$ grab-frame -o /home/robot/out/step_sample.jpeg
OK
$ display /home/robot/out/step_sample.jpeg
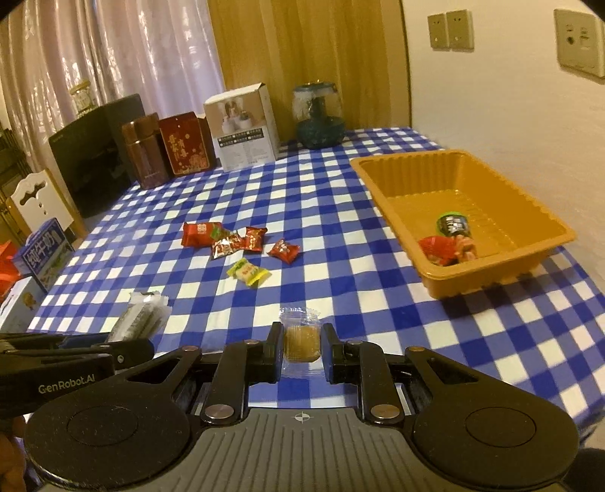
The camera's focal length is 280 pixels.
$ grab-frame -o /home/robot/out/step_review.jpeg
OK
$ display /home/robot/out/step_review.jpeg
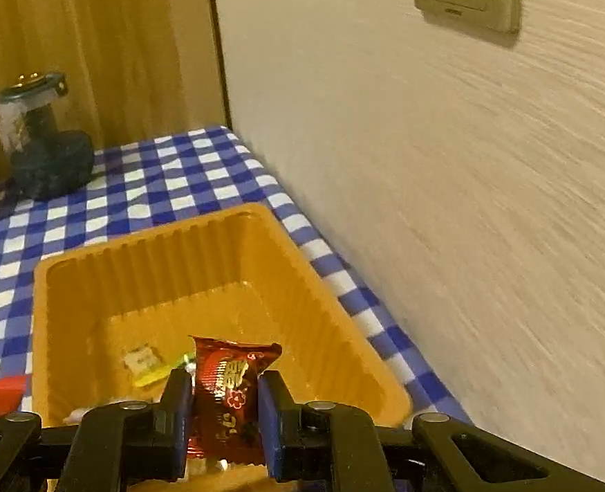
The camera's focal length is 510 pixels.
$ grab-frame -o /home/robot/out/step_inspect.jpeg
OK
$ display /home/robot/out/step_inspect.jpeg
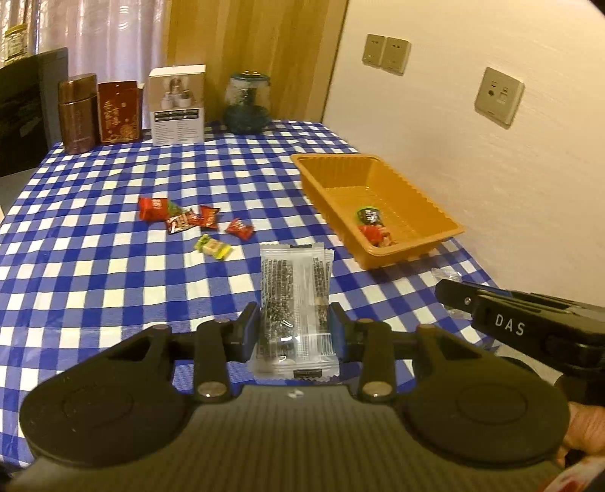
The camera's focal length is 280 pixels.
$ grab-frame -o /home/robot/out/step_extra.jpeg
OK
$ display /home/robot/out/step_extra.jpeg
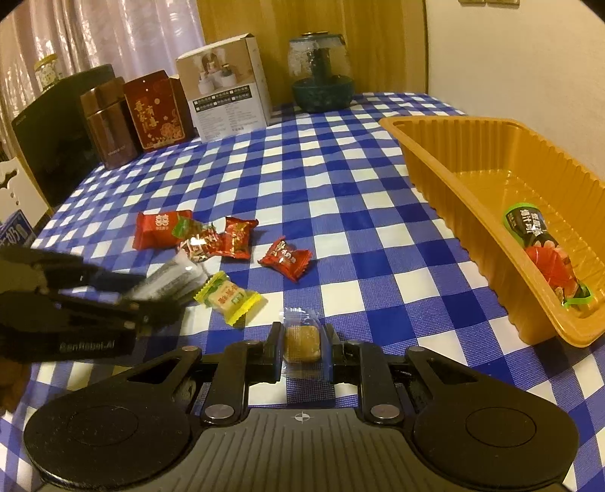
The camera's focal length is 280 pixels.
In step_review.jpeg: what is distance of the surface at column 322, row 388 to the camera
~36.1 centimeters

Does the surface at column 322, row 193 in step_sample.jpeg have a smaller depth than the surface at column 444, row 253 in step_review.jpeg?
Nope

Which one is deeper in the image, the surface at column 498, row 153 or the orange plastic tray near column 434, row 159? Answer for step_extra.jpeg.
The surface at column 498, row 153

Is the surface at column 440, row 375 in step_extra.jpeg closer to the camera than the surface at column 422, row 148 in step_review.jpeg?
Yep

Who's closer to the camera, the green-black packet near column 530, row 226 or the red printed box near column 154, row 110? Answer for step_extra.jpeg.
The green-black packet

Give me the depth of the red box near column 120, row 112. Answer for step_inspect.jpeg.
~54.7 centimeters

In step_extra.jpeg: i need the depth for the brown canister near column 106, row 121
~43.5 centimeters

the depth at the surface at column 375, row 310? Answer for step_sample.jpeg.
~27.1 centimeters

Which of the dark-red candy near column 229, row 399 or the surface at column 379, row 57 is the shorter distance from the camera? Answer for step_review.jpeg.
The dark-red candy near column 229, row 399

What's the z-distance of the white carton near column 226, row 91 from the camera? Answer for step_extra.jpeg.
~42.5 centimeters

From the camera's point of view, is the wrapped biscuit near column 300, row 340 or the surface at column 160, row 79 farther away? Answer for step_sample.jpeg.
The surface at column 160, row 79

